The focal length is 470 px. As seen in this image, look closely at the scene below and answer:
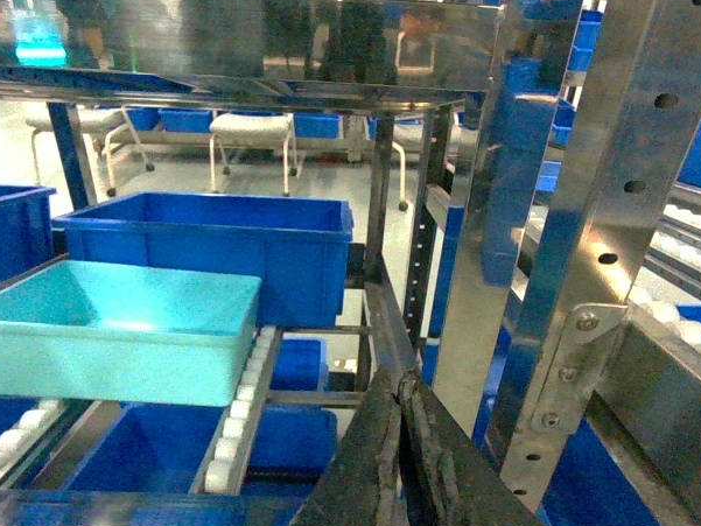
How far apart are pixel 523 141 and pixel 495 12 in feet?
0.208

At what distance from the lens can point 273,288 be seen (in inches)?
30.96

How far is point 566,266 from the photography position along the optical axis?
31.3 centimetres

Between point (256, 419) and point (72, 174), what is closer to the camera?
point (256, 419)

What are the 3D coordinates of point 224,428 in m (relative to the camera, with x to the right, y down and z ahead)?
(-0.145, 0.191, 0.535)

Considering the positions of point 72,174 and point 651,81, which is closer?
point 651,81

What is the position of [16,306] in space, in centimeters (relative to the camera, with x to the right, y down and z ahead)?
(-45.0, 5.8, 62.8)

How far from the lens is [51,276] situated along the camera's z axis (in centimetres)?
70.7

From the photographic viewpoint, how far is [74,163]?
0.991 meters

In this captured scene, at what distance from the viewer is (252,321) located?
705mm

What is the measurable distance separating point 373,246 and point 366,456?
984 millimetres

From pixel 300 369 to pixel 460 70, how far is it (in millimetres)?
1135

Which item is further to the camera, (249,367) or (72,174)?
(72,174)

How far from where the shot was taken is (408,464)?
89 mm

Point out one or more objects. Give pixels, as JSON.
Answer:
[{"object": "blue bin", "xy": [117, 332]}]

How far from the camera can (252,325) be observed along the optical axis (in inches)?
27.95

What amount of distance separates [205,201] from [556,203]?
0.902m

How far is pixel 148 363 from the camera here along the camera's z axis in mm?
549
